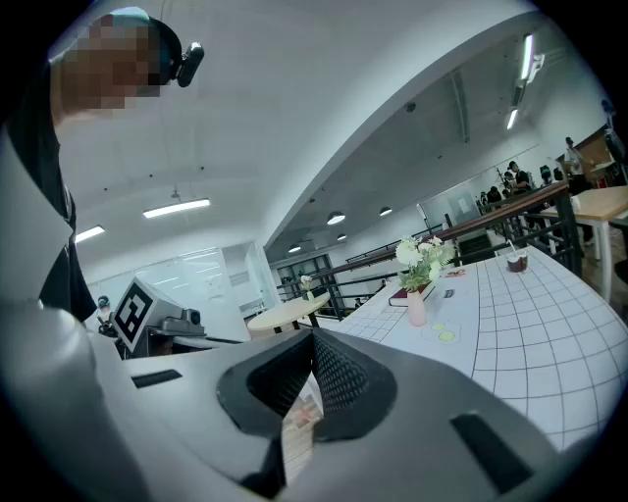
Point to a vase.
<417, 308>
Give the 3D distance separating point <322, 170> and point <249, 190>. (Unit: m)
approx. 2.34 m
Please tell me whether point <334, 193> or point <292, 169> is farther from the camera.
point <334, 193>
